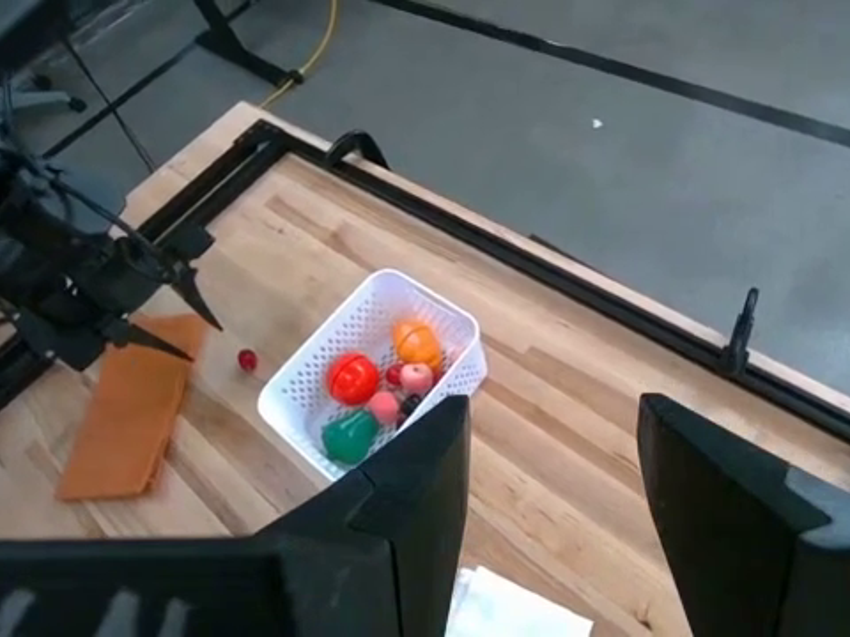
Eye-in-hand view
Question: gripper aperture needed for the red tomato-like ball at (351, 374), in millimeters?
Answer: 51mm

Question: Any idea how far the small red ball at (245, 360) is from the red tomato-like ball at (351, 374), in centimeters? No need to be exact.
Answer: 17cm

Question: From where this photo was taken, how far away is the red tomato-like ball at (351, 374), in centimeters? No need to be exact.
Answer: 59cm

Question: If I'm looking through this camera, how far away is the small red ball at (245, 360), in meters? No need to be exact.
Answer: 0.67m

